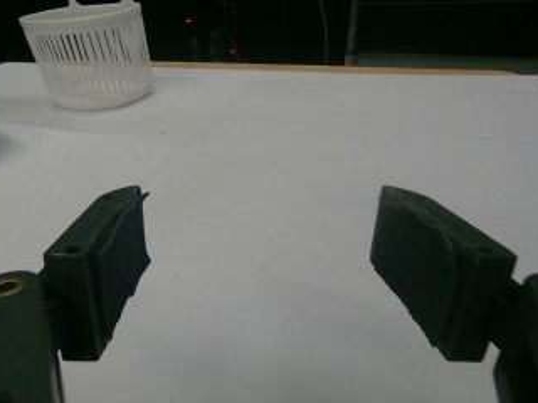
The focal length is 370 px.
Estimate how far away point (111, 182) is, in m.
0.274
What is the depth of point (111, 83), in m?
0.389
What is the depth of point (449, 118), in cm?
30.7
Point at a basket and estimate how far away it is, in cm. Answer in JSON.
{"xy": [84, 37], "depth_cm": 35.3}
